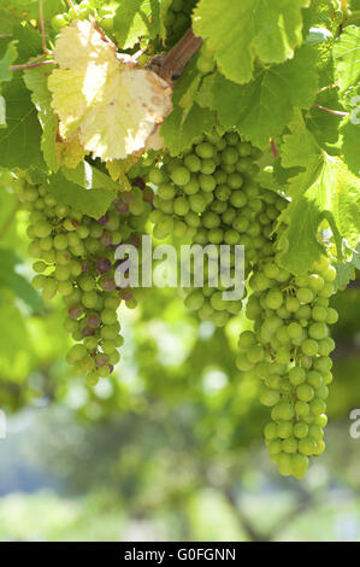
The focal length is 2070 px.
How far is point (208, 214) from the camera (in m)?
1.746
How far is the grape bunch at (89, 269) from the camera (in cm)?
179.1
